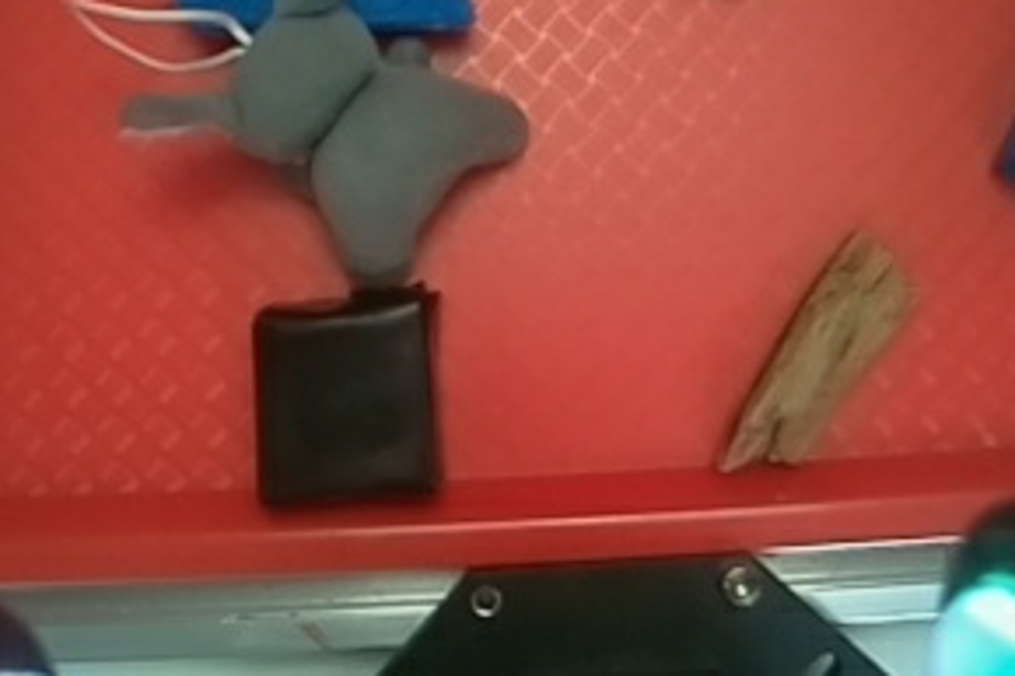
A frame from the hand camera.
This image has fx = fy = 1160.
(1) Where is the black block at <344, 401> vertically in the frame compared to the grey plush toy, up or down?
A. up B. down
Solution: B. down
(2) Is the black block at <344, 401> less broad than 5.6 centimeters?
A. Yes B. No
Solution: A. Yes
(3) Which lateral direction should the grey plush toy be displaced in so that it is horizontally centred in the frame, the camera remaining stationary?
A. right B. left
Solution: A. right
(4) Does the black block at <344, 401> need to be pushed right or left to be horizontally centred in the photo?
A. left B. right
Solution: B. right
